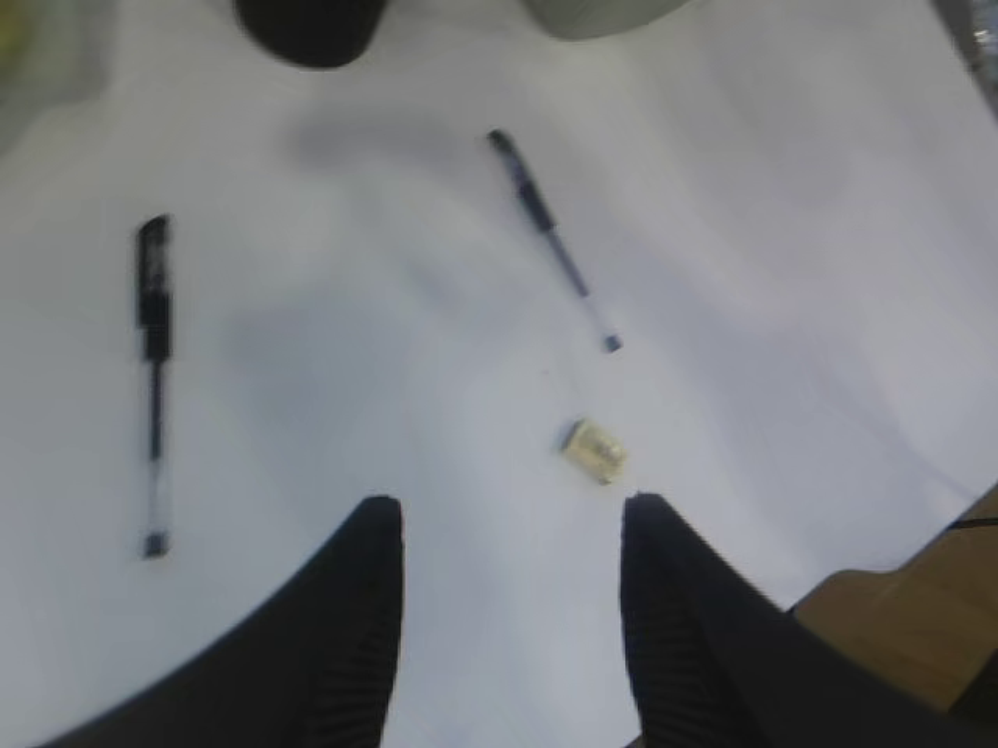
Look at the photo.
Input: I want to know the distance between the gripper fingertips and the eraser seen at (x=594, y=451). Measure in cm. Digits only.
Output: 30.9
